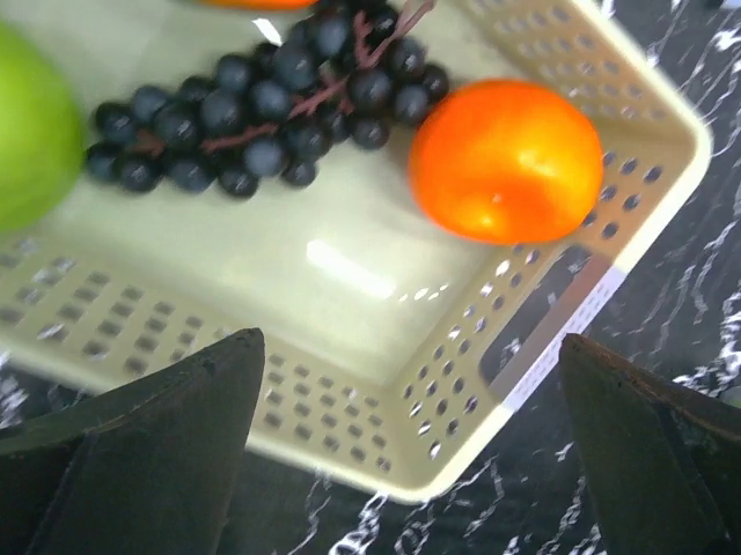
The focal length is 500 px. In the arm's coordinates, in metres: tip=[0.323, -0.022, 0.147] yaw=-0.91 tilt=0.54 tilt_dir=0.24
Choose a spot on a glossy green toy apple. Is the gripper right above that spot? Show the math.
Glossy green toy apple: pixel (8, 118)
Spot straight below the gripper: (355, 229)
Error right in the picture ≈ -0.116 m
Error up in the picture ≈ 0.061 m
Picture right, in the arm's axes = (cos(yaw), sin(yaw)) = (cos(-0.91), sin(-0.91)) = (0.614, -0.790)
Picture up, in the arm's axes = (-sin(yaw), cos(yaw)) = (0.790, 0.614)
Move = error right × picture right + error up × picture up = -0.116 × (0.614, -0.790) + 0.061 × (0.790, 0.614) = (-0.023, 0.129) m
Target = tip + move = (0.323, -0.022) + (-0.023, 0.129) = (0.300, 0.107) m
Distance to move = √((-0.023)² + 0.129²) = 0.131 m
Lined up (within 0.02 m)? 0.131 ≥ 0.02, so no
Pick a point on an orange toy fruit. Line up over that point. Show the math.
Orange toy fruit: pixel (506, 155)
Spot straight below the gripper: (355, 229)
Error right in the picture ≈ 0.051 m
Error up in the picture ≈ 0.046 m
Picture right, in the arm's axes = (cos(yaw), sin(yaw)) = (cos(-0.91), sin(-0.91)) = (0.614, -0.790)
Picture up, in the arm's axes = (-sin(yaw), cos(yaw)) = (0.790, 0.614)
Move = error right × picture right + error up × picture up = 0.051 × (0.614, -0.790) + 0.046 × (0.790, 0.614) = (0.068, -0.012) m
Target = tip + move = (0.323, -0.022) + (0.068, -0.012) = (0.391, -0.034) m
Distance to move = √(0.068² + (-0.012)²) = 0.069 m
Lined up already (within 0.02 m)? 0.069 ≥ 0.02, so no
